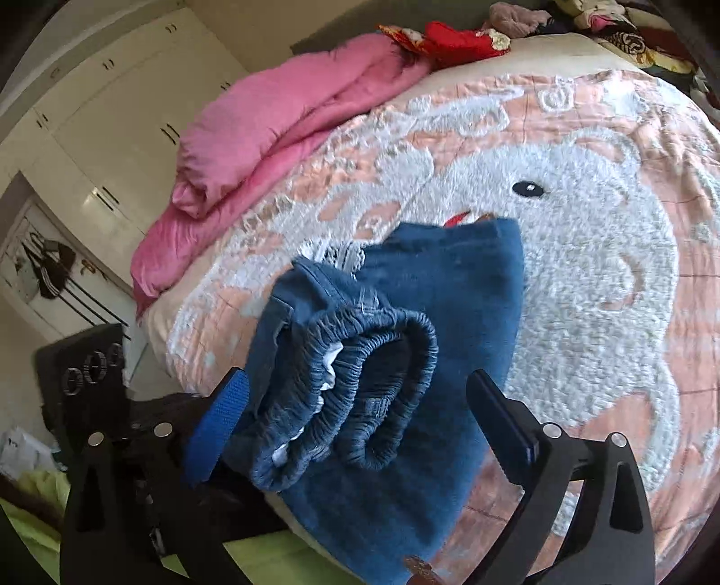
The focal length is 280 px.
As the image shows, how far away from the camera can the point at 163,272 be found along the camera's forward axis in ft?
2.047

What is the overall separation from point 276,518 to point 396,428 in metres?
0.211

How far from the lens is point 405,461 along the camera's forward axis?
0.418 feet

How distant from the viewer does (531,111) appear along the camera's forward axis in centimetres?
26.1

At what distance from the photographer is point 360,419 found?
13.0 cm

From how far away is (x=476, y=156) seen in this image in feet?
0.856

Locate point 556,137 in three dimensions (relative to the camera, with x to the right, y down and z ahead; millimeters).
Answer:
(226, -180, 211)

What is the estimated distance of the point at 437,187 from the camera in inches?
10.28

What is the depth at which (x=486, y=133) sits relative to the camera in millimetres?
280

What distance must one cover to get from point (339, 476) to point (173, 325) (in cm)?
49.6

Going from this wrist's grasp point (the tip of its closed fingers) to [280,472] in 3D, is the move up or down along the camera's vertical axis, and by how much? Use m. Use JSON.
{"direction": "down", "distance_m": 0.053}

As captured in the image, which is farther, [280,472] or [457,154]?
[457,154]

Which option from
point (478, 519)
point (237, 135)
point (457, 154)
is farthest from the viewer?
point (237, 135)

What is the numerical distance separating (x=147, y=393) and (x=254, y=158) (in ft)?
7.558

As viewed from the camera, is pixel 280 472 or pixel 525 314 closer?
pixel 280 472

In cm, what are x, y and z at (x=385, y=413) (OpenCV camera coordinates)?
(1.5, 6.0, 13.2)

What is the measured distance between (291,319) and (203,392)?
249 mm

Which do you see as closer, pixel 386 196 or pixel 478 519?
pixel 478 519

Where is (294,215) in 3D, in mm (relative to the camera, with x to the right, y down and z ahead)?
(-97, -127, 415)

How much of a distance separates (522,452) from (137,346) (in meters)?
3.123

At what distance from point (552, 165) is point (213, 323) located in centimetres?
45.7

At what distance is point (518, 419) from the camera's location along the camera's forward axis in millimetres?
71

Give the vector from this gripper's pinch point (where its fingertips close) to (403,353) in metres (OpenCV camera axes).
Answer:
(0.022, -0.008, 0.006)

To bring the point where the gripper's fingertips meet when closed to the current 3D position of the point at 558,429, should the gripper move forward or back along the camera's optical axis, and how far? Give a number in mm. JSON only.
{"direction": "back", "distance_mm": 68}

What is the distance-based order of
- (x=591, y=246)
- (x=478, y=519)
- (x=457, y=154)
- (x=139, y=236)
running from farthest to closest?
(x=139, y=236)
(x=457, y=154)
(x=591, y=246)
(x=478, y=519)

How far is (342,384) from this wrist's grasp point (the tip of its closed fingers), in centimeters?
1.0

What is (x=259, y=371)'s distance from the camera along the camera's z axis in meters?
0.174
